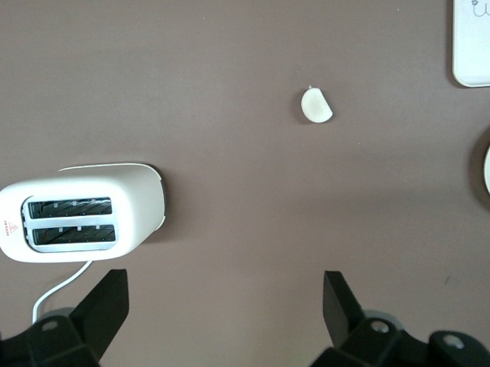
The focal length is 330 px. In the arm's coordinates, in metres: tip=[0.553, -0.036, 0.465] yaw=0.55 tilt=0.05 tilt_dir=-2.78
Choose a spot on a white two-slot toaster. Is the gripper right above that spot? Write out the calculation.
White two-slot toaster: pixel (76, 220)
Spot straight below the gripper: (254, 178)
Offset right in the image: about -0.272 m
Offset up in the image: about -0.046 m
Image right, in the arm's axes = (cos(yaw), sin(yaw)) = (cos(0.55), sin(0.55)) = (0.853, 0.523)
Image up, in the arm's axes = (-sin(yaw), cos(yaw)) = (-0.523, 0.853)
Move = offset right * image right + offset up * image up = -0.272 * (0.853, 0.523) + (-0.046) * (-0.523, 0.853) = (-0.208, -0.181) m
Target = tip + move = (0.553, -0.036) + (-0.208, -0.181) = (0.345, -0.217) m
Distance to move = sqrt((-0.208)^2 + (-0.181)^2) = 0.276 m
Lined up (within 0.02 m)? 0.276 >= 0.02, so no
